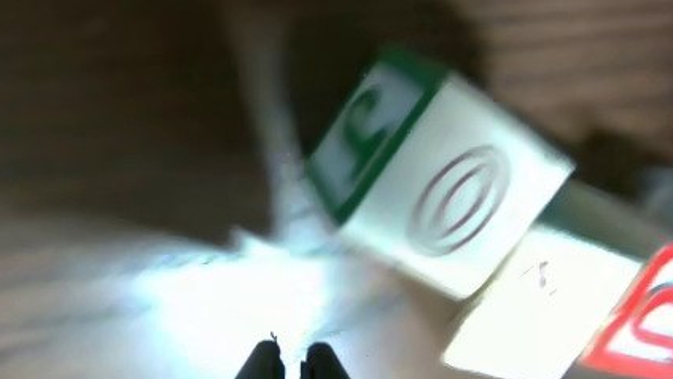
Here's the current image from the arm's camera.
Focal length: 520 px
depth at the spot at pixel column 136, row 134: 9.7 centimeters
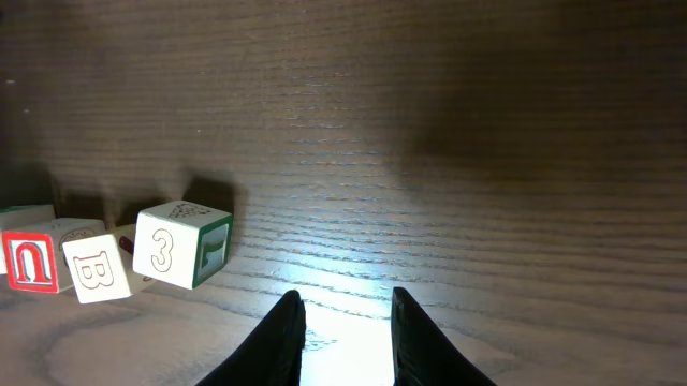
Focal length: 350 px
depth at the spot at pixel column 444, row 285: 15.8 centimeters
